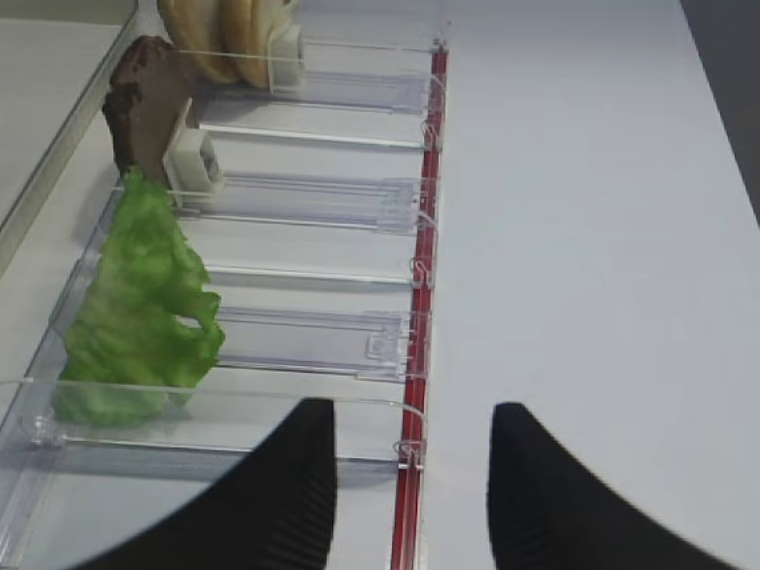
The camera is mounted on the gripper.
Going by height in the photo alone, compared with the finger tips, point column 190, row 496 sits lower.
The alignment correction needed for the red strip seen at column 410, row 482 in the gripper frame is 0.4 cm left and 11.6 cm down.
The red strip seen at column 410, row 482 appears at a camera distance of 29.3 cm.
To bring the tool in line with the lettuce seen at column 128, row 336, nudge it left.
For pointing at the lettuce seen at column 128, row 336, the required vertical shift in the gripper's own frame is down.
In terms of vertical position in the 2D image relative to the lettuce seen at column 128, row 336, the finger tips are further down.
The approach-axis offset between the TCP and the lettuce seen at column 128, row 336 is 15.2 cm.
